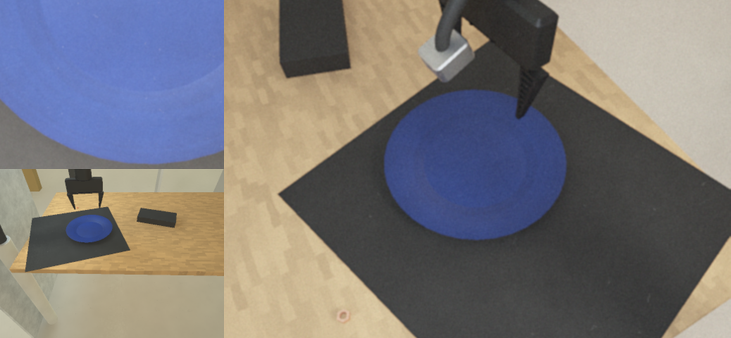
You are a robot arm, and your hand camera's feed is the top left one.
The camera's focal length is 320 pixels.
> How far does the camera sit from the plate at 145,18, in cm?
20.8 centimeters.
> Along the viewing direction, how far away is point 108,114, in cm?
23.4 centimeters.
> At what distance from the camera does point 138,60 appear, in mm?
221 millimeters.
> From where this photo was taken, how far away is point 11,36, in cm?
21.3 centimeters.
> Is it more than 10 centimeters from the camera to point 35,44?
Yes.
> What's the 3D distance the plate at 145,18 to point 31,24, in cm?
7.4 centimeters.
